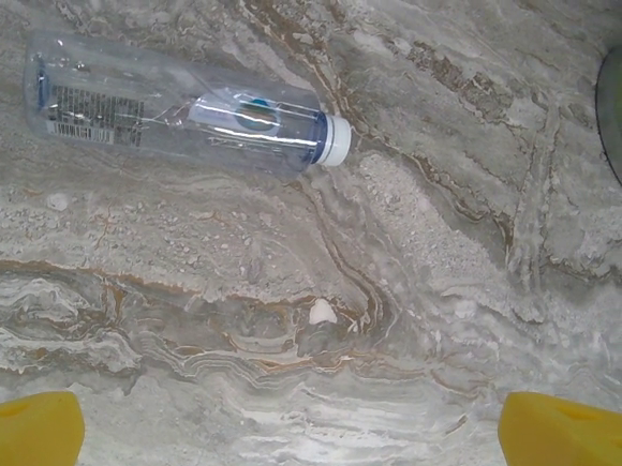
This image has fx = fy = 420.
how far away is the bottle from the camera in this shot ~0.200 m
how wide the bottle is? ~0.052 m
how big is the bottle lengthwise ~0.178 m
